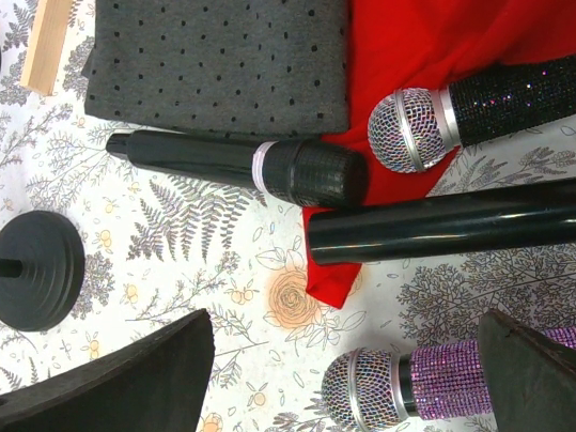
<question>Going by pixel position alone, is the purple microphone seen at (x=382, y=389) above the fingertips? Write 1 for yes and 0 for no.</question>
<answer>0.</answer>
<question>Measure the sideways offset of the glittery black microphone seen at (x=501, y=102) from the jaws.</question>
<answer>Lining my fingers up with the glittery black microphone seen at (x=501, y=102) takes a sideways move of 0.086 m right.</answer>
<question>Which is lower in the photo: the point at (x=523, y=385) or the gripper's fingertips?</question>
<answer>The point at (x=523, y=385) is lower in the photo.</answer>
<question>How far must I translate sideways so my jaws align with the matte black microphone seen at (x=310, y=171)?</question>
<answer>Compared with the fingertips, the matte black microphone seen at (x=310, y=171) sits off to the side by 0.022 m left.</answer>
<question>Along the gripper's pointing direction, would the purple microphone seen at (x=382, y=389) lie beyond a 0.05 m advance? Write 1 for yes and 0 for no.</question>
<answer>0</answer>
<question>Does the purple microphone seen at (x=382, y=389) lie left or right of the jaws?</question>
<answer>Relative to the gripper, the purple microphone seen at (x=382, y=389) is on the right.</answer>
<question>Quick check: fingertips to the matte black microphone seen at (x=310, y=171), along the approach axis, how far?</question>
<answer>Looking down the gripper's axis, the fingertips are behind the matte black microphone seen at (x=310, y=171) by 0.146 m.</answer>
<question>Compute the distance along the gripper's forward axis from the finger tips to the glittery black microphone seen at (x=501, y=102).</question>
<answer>The forward distance from the fingertips along the gripper's axis to the glittery black microphone seen at (x=501, y=102) is 0.148 m.</answer>
